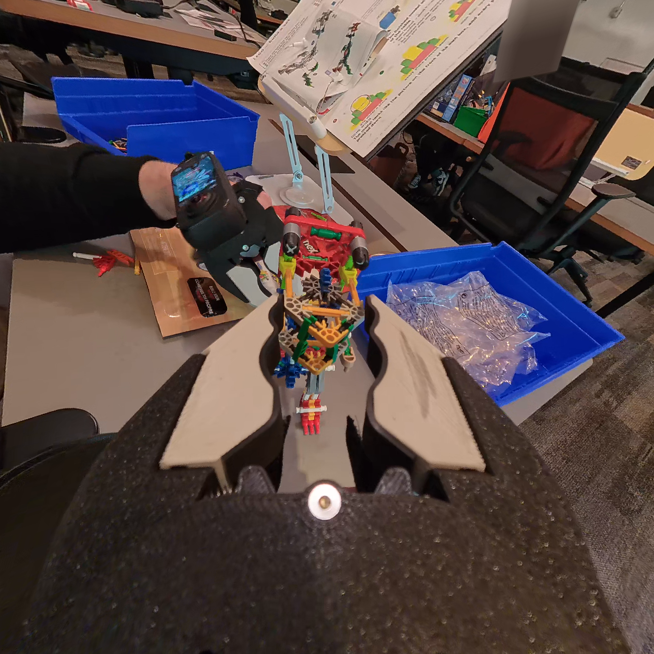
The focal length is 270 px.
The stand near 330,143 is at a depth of 401 mm.
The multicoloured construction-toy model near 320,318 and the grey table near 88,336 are 308 mm apart.
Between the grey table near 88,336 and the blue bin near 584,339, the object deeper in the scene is the blue bin.
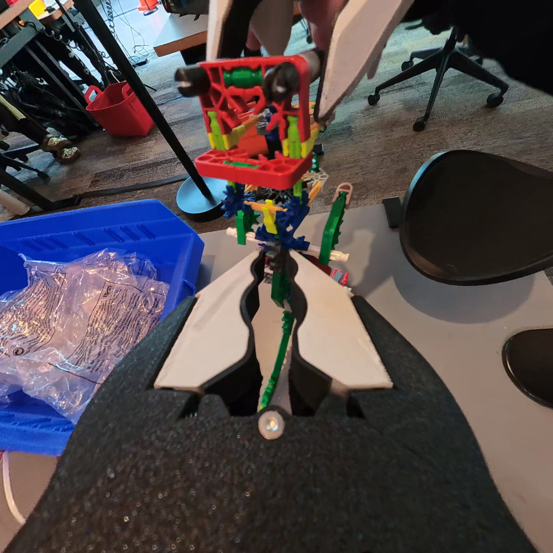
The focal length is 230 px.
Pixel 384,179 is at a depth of 1209 mm.
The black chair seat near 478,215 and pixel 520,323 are 112 mm apart.
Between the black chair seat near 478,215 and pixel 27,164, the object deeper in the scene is pixel 27,164.
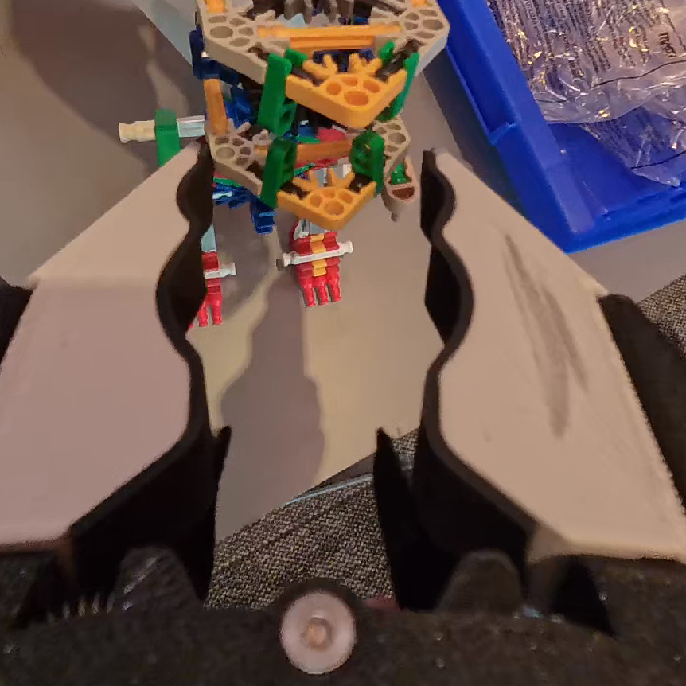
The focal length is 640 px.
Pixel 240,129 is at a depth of 126 mm.
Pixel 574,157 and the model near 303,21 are 260 mm apart.
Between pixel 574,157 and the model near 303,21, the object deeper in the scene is pixel 574,157.
